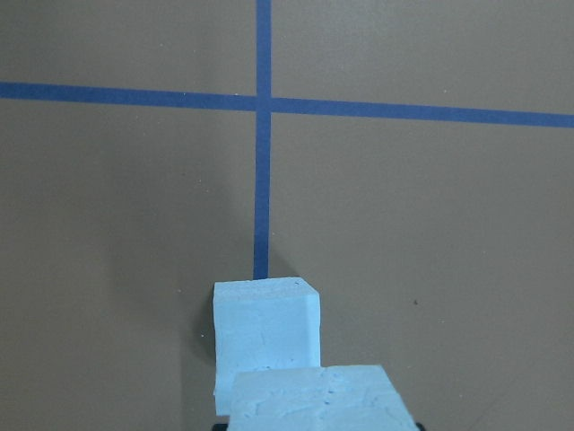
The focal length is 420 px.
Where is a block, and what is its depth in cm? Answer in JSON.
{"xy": [267, 319], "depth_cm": 22.3}
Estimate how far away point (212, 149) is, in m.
0.27
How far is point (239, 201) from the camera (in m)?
0.28
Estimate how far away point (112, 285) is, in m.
0.27
